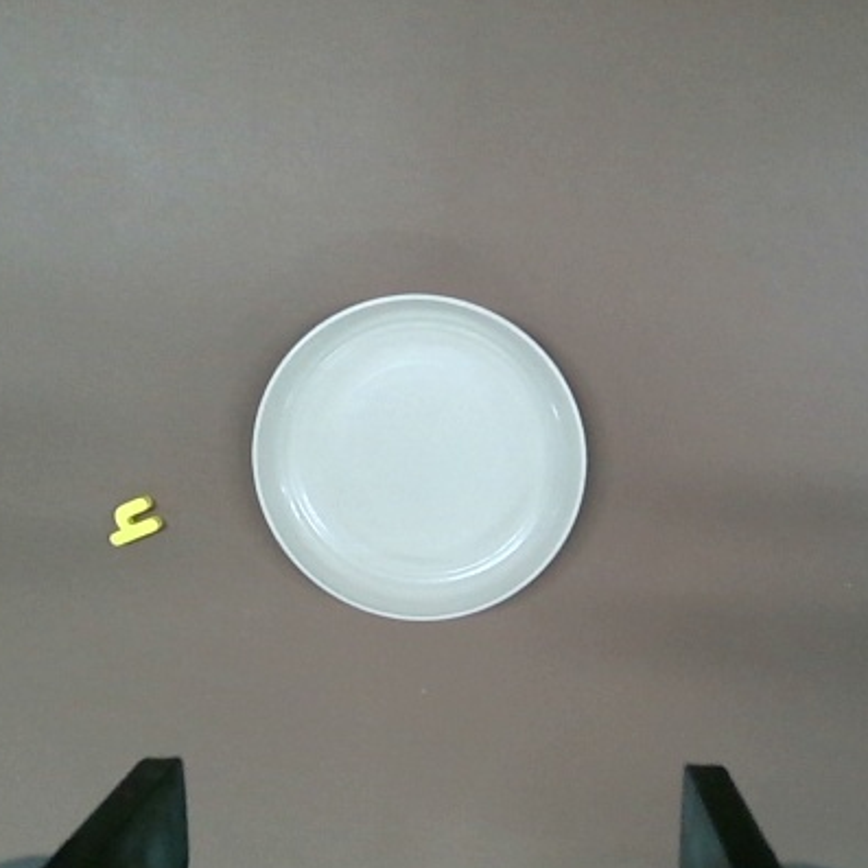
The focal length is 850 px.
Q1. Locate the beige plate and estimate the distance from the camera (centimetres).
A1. column 420, row 453, 52.2 cm

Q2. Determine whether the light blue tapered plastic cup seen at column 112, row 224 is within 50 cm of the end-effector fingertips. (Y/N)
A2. Not found.

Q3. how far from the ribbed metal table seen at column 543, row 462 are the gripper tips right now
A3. Not in the image.

